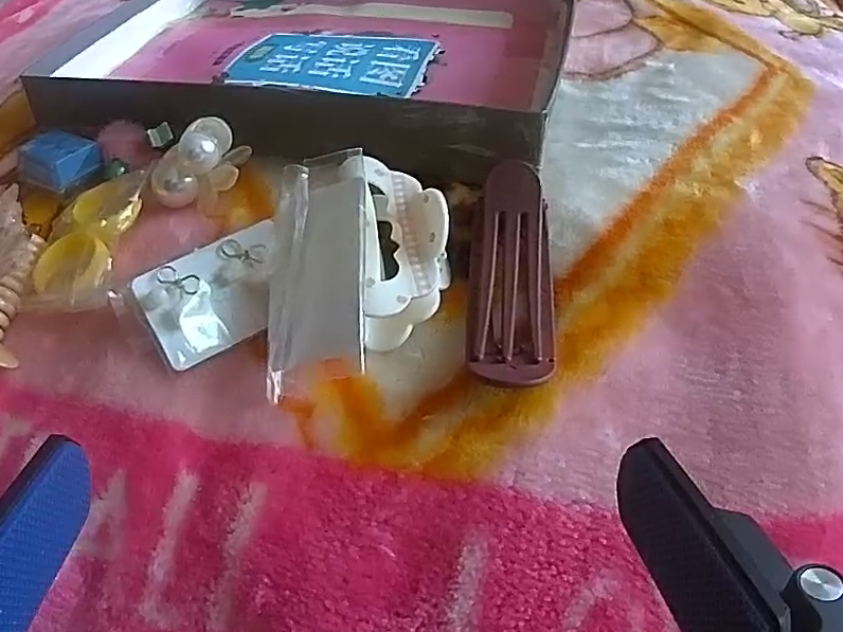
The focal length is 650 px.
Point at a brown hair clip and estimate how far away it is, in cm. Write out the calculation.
Location: (512, 280)
Opposite edges: (470, 273), (551, 273)
Span in the image = 551 - 470 = 81 px
True span ~ 3.2 cm
Distance from the camera = focal length * true span / span in the image = 650 * 3.2 / 81 = 25.7 cm
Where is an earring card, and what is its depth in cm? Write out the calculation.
Location: (202, 301)
Opposite edges: (149, 329), (271, 273)
Span in the image = sqrt((271 - 149)**2 + (329 - 273)**2) = 134 px
True span ~ 5.1 cm
Distance from the camera = focal length * true span / span in the image = 650 * 5.1 / 134 = 24.7 cm
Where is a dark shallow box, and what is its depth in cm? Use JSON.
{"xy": [319, 115], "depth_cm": 29.3}
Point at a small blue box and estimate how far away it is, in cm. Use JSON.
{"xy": [59, 158], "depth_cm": 30.5}
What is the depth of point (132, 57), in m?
0.44
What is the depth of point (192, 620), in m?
0.17
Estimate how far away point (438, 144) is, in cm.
28.4
